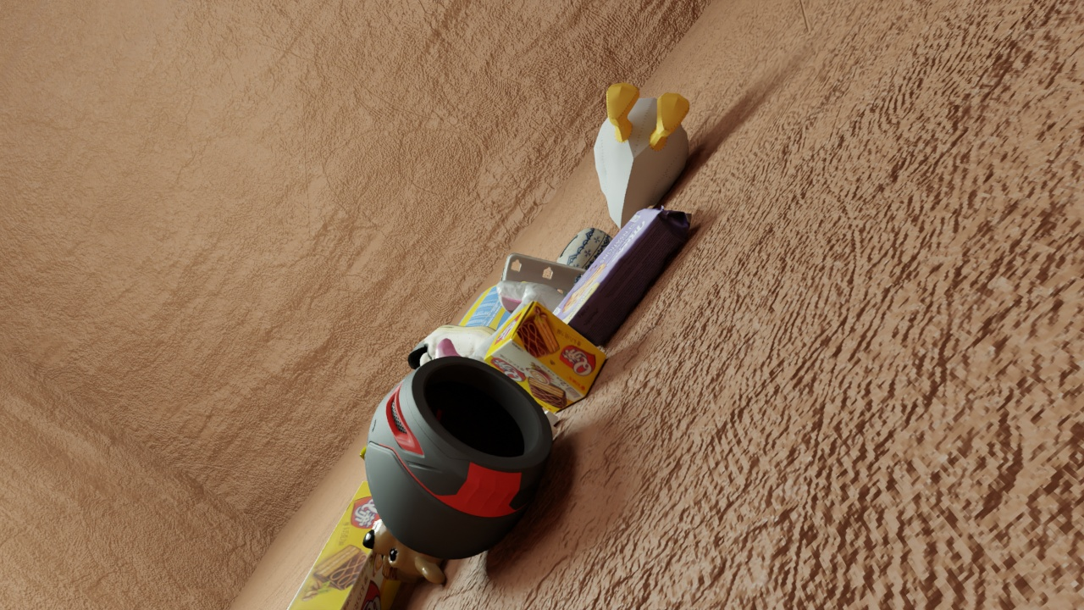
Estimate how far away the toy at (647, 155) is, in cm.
121.4
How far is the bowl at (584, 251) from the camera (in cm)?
125.0
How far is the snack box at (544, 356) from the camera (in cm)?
86.7
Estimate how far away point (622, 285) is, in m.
0.903
